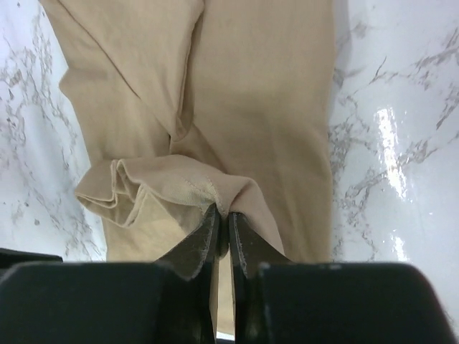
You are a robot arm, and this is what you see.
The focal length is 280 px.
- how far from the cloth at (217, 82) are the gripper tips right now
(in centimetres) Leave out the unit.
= 9.8
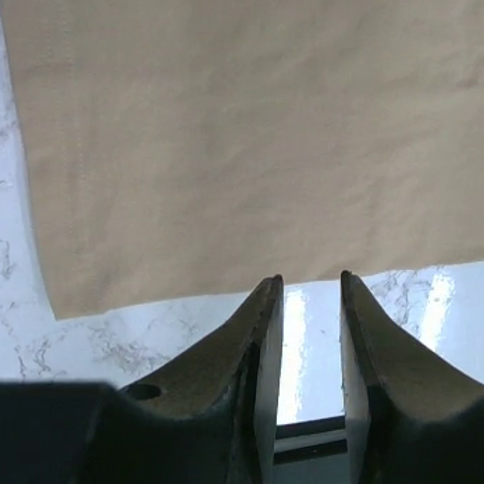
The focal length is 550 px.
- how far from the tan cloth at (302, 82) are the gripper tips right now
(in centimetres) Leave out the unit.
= 12.9
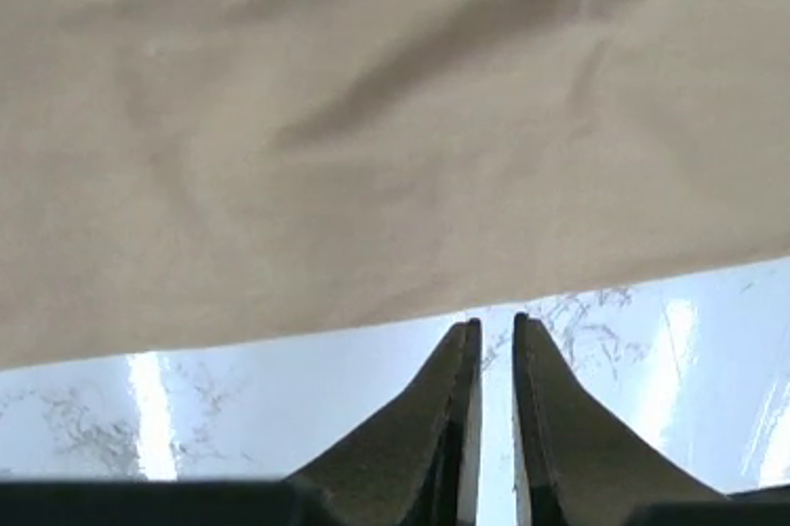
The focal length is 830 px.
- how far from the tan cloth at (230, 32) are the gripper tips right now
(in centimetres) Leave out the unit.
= 12.3
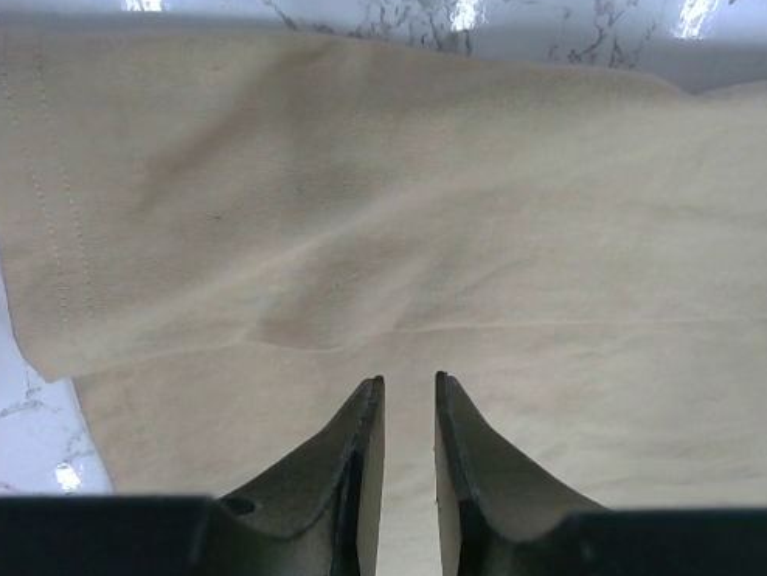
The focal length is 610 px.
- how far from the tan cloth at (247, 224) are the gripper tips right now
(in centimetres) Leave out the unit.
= 6.9
